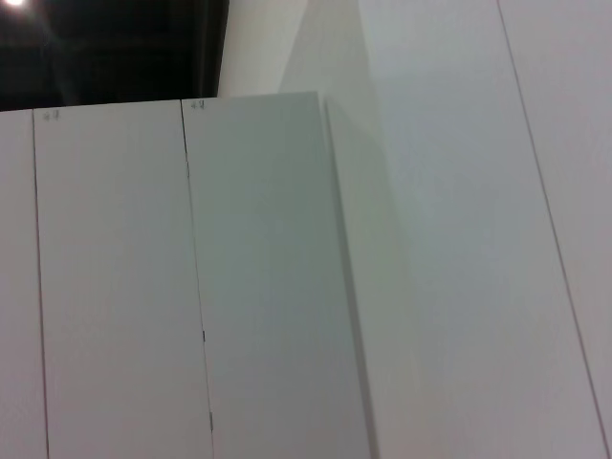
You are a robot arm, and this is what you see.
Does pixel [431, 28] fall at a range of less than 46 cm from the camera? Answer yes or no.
No.

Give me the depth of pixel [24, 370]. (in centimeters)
The camera is 121.7 cm from pixel [24, 370].

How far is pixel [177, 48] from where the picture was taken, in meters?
Estimated at 4.171 m.

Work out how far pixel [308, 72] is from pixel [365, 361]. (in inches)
Somewhere around 27.8 in.

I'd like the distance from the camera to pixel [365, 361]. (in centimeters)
It's roughly 117.2 cm from the lens.

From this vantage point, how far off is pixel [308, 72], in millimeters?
Depth: 1415 mm.

